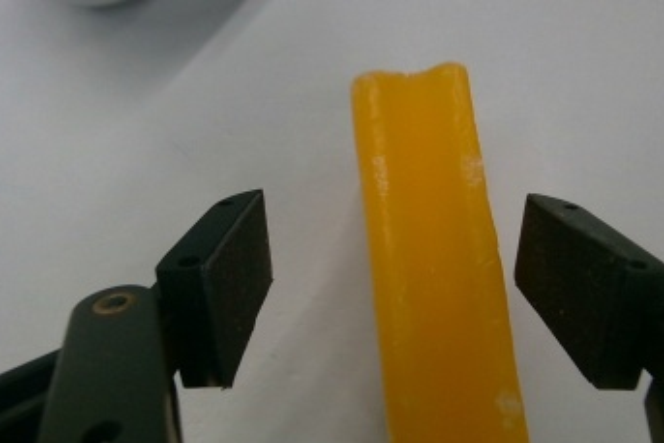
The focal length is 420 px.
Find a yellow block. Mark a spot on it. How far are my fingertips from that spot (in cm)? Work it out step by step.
Where the fingertips would meet: at (403, 239), depth ~ 11.2 cm
Yellow block: at (446, 351), depth ~ 8.9 cm
Ahead = object depth - fingertip depth = 8.9 - 11.2 = -2.3 cm
Right of the fingertips ~ 0.7 cm
Down from the fingertips ~ 2.3 cm
Straight-line distance = sqrt(ahead**2 + right**2 + down**2) = sqrt((-2.3)**2 + 0.7**2 + 2.3**2) = 3.3 cm
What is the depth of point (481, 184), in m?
0.096
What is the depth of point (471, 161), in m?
0.096
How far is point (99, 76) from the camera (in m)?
0.180
